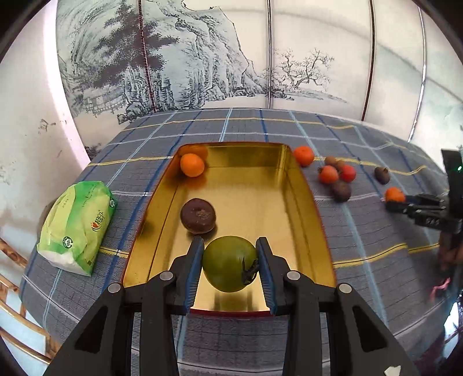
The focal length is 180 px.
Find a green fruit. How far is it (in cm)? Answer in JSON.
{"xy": [228, 262], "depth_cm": 9.7}
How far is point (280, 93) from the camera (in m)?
0.644
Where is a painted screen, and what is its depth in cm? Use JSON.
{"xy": [217, 58], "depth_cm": 53.4}
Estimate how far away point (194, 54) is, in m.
0.512
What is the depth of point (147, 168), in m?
0.321
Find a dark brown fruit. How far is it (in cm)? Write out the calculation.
Location: (198, 215)
Endpoints: (180, 217), (216, 217)
Size in the image = 216 - 180 = 36 px
True size ≈ 4.0 cm
Depth = focal length · true size / size in the image = 180 · 4.0 / 36 = 20.0 cm
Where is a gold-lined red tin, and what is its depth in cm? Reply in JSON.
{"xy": [306, 202], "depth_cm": 19.6}
